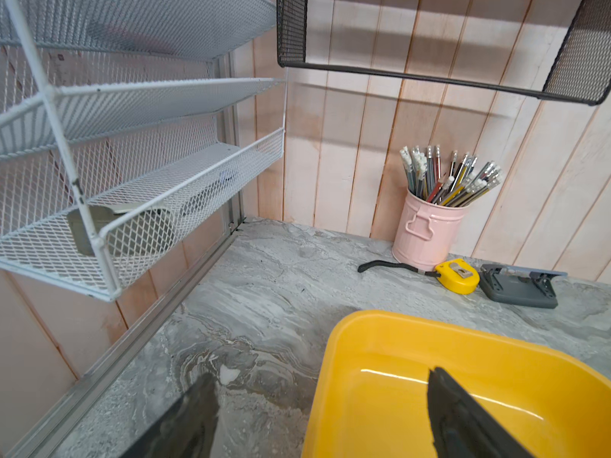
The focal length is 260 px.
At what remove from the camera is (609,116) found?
0.336 m

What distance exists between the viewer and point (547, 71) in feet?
1.102

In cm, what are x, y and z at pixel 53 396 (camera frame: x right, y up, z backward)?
(-23.0, -14.4, -24.9)

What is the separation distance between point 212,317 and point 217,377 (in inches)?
2.94

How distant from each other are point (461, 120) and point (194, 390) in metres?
0.461

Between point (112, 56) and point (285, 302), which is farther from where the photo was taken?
point (285, 302)

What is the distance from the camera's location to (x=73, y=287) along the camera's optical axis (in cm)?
16.9

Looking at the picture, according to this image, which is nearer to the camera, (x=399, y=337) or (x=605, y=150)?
(x=399, y=337)

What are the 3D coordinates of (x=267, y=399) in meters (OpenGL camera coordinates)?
(-0.035, -0.151, -0.242)

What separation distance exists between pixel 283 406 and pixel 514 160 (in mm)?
463

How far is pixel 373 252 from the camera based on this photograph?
0.443 metres

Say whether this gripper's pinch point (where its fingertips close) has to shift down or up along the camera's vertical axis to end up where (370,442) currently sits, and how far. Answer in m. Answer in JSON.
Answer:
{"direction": "down", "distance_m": 0.116}

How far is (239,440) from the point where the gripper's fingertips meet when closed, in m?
0.177

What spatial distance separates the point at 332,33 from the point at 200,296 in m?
0.396

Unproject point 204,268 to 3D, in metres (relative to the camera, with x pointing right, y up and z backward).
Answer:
(-0.149, -0.056, -0.393)

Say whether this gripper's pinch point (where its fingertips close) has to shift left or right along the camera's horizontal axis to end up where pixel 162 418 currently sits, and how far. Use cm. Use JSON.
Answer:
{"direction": "left", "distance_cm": 4.7}

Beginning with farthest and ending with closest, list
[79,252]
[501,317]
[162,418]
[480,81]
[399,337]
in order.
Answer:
[480,81], [501,317], [399,337], [79,252], [162,418]

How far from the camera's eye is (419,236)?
0.376 metres

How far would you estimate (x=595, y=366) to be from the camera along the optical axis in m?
0.279

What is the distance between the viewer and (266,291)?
0.359m

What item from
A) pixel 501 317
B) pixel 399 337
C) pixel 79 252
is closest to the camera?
pixel 79 252

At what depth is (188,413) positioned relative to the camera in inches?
2.94

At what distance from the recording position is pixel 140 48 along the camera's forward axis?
28.1cm

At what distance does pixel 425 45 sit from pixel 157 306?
1.611 ft

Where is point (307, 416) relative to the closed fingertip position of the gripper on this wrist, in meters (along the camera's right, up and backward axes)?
(-0.004, -0.107, -0.136)

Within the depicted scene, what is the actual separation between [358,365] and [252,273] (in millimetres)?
198
